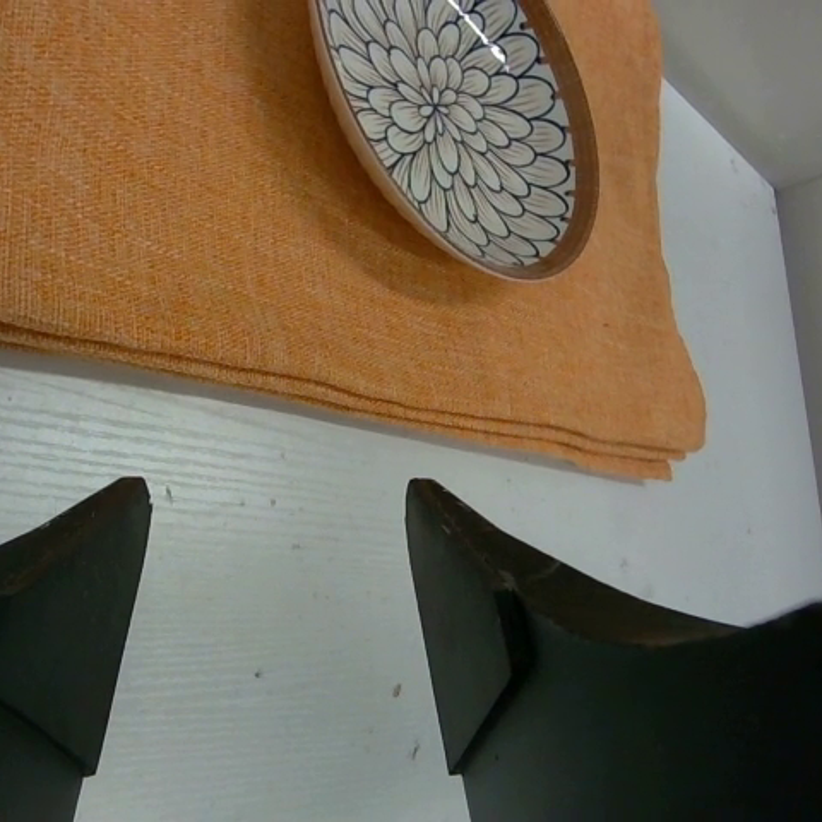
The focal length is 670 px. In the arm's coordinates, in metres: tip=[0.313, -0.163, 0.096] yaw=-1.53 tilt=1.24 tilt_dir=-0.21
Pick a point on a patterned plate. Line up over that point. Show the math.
Patterned plate: pixel (458, 98)
Going straight down, the gripper lands at: (129, 529)
Error right in the image ≈ 0.154 m
Error up in the image ≈ 0.234 m
Image right, in the arm's axes = (cos(yaw), sin(yaw)) = (cos(-1.53), sin(-1.53)) = (0.041, -0.999)
Image up, in the arm's axes = (-sin(yaw), cos(yaw)) = (0.999, 0.041)
Move = error right × image right + error up × image up = 0.154 × (0.041, -0.999) + 0.234 × (0.999, 0.041) = (0.240, -0.144) m
New position = tip + move = (0.313, -0.163) + (0.240, -0.144) = (0.553, -0.307) m
Length of the move = √(0.240² + (-0.144)²) = 0.280 m
Already lined up (within 0.02 m)? 0.280 ≥ 0.02, so no
